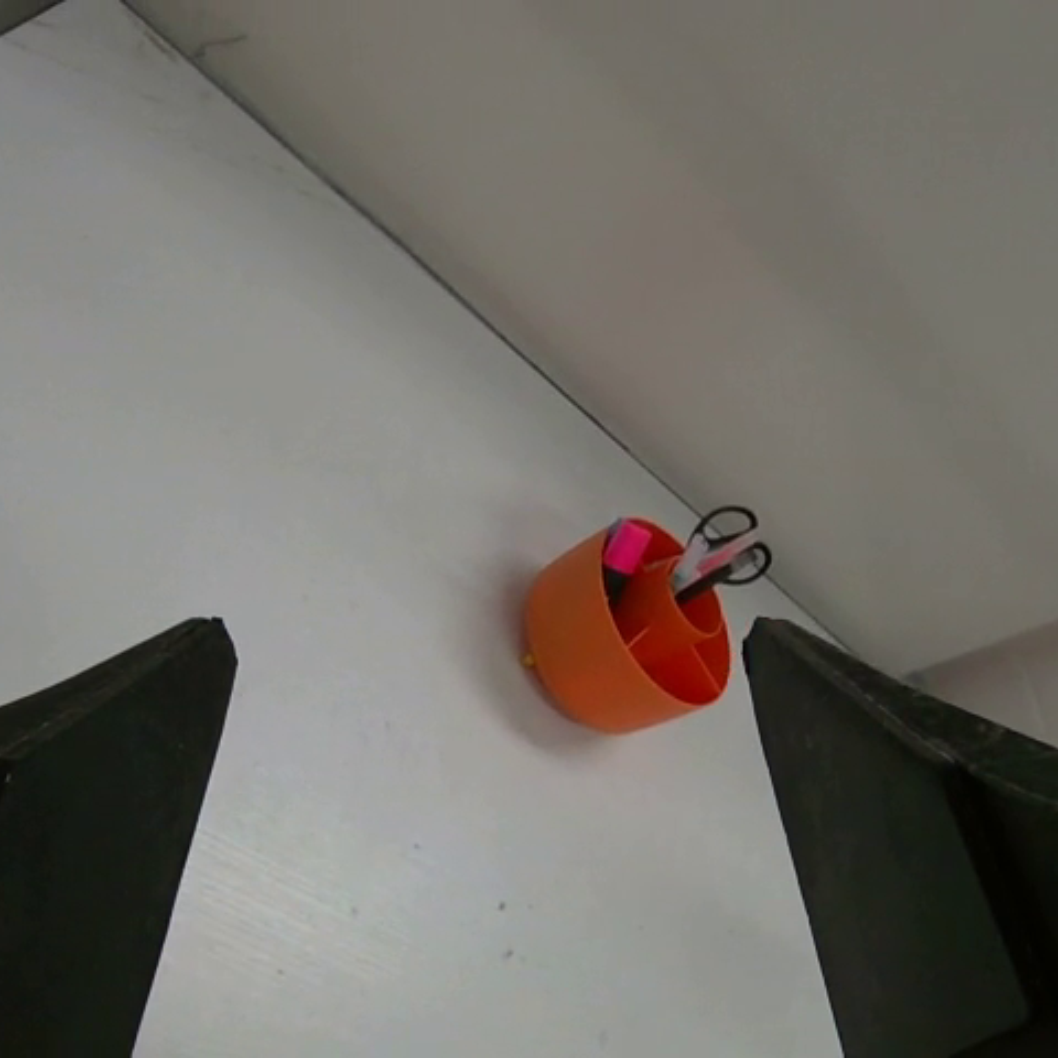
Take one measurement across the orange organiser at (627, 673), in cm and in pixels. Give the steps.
True size: about 13.8 cm
Opposite edges: (580, 542), (669, 719)
Apparent size = sqrt((669 - 580)^2 + (719 - 542)^2) = 198 px
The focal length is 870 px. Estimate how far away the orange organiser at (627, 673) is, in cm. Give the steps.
Depth = focal length * true size / apparent size = 870 * 13.8 / 198 = 60.6 cm
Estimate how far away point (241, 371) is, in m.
0.565
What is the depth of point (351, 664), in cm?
52.6
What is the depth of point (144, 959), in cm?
11.6
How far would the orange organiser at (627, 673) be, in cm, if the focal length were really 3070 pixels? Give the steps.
Depth = focal length * true size / apparent size = 3070 * 13.8 / 198 = 214.0 cm
